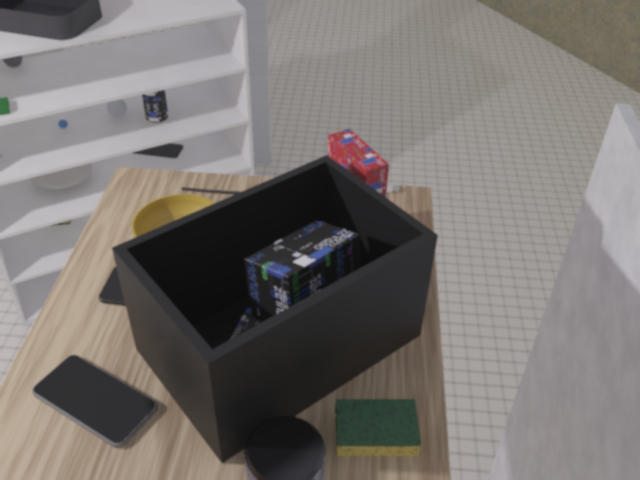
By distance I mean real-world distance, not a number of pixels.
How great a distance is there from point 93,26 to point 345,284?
127.8 cm

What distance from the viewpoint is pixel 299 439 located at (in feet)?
2.368

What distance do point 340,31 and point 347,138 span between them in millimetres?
2907

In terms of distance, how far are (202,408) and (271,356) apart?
0.096 m

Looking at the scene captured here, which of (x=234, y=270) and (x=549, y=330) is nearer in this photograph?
(x=234, y=270)

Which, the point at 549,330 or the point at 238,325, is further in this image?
the point at 549,330

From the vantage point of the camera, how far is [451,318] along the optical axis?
2.104 meters

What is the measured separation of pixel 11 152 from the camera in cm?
184.8

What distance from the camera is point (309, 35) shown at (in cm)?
361.1

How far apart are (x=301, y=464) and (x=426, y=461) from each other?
0.142 meters

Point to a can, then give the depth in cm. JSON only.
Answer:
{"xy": [285, 450], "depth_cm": 71.2}

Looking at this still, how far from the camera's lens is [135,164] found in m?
2.102

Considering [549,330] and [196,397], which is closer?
[196,397]

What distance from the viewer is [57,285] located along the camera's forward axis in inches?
36.84

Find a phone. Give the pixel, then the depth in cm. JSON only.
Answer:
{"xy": [95, 400], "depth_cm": 78.6}

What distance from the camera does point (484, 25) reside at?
12.304 ft

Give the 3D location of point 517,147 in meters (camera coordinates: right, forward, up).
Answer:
(0.819, 2.836, 0.383)

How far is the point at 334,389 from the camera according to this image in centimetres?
81.0

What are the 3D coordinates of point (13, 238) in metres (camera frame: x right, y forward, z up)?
(-0.932, 2.081, 0.005)
